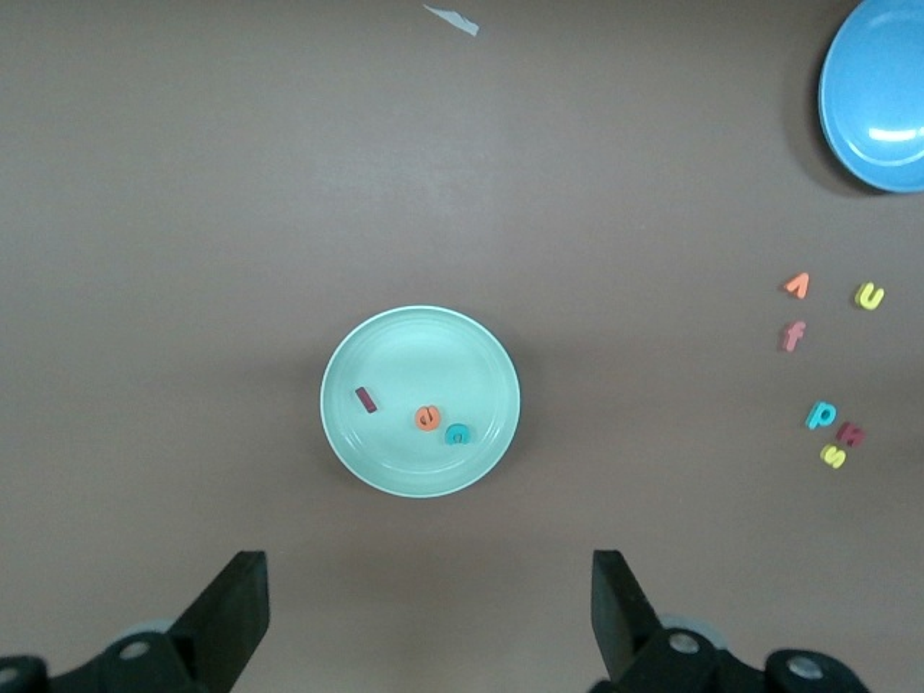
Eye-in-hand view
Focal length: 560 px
Input: Along the direction of approach, how far does the green plate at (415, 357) lie ahead of the tips? A rough figure will do. Reply in plain English.
Output: 41 centimeters from the fingertips.
Input: Right or left: which way to slide the gripper toward the green plate? Reply in plain English.
Output: Left.
